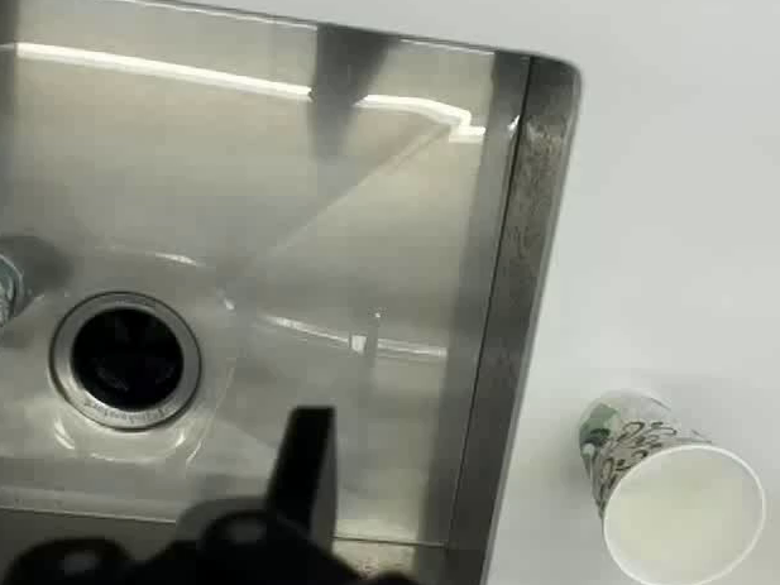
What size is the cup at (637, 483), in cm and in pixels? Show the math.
True size ~ 11.5 cm
Opposite edges: (579, 443), (743, 557)
Apparent size = sqrt((743 - 579)**2 + (557 - 443)**2) = 200 px
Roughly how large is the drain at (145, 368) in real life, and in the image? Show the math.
True size ~ 11.4 cm
Opposite edges: (56, 335), (195, 387)
Apparent size = sqrt((195 - 56)**2 + (387 - 335)**2) = 148 px
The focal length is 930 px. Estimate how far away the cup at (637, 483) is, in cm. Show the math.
Distance from the camera = focal length * true size / apparent size = 930 * 11.5 / 200 = 53.5 cm
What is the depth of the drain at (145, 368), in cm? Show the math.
Distance from the camera = focal length * true size / apparent size = 930 * 11.4 / 148 = 71.6 cm
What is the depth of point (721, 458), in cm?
48.8
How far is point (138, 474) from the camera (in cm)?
76.8
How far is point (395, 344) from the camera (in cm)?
74.4
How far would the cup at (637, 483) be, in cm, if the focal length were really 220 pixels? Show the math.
Distance from the camera = focal length * true size / apparent size = 220 * 11.5 / 200 = 12.7 cm
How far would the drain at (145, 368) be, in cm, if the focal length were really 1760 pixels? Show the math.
Distance from the camera = focal length * true size / apparent size = 1760 * 11.4 / 148 = 135.6 cm
